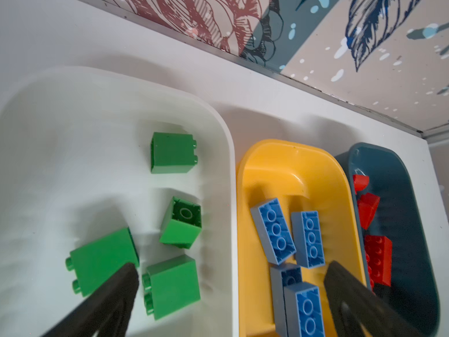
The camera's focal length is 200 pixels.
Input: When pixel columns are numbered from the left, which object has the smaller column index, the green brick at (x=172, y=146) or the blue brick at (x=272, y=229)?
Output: The green brick.
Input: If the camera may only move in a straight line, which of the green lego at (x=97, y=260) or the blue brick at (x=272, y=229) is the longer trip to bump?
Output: The blue brick.
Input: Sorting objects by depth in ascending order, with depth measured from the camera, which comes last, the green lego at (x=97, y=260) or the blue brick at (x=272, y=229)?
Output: The blue brick.
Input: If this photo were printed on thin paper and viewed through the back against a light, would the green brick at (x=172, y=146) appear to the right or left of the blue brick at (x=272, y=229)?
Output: Right.
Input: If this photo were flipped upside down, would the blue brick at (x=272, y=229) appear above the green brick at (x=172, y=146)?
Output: Yes.
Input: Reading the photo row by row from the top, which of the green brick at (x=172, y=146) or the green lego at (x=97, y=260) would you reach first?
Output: The green brick.
